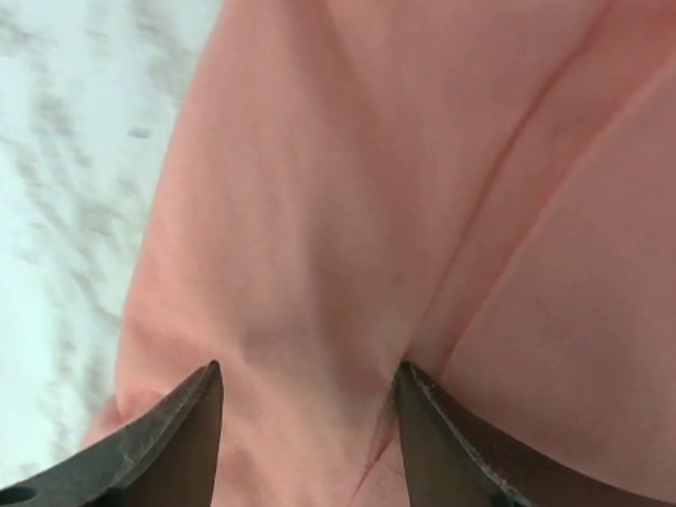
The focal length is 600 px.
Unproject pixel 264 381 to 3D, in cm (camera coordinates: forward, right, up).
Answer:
(16.1, -2.0, -3.5)

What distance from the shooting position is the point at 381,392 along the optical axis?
149 mm

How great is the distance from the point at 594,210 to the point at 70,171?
6.19 inches

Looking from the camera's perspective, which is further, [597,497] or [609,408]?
[609,408]

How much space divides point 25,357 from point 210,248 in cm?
11.4

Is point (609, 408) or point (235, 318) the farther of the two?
point (235, 318)

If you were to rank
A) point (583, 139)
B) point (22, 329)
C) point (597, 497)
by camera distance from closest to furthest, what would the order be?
1. point (597, 497)
2. point (583, 139)
3. point (22, 329)

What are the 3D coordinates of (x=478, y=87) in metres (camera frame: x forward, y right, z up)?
(0.128, 0.029, 0.034)

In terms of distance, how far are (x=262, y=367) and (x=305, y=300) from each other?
2.4cm

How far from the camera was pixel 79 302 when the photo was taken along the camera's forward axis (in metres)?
0.20

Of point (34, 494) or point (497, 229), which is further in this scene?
point (497, 229)

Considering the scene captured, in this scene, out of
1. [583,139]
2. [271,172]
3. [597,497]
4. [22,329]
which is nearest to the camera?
[597,497]

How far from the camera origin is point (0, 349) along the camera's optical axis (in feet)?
0.75

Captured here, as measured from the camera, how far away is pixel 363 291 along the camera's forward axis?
14.6cm

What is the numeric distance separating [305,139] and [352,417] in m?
0.07

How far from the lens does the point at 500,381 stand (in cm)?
13.5

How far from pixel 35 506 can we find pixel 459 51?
0.11 metres

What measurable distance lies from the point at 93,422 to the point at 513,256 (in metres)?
0.16

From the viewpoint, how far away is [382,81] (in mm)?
135

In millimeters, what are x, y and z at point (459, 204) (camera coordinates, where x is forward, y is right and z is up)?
(134, 27, 11)

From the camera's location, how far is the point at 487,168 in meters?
0.13

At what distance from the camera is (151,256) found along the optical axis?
0.17m

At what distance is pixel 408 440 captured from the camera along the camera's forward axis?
13.2cm
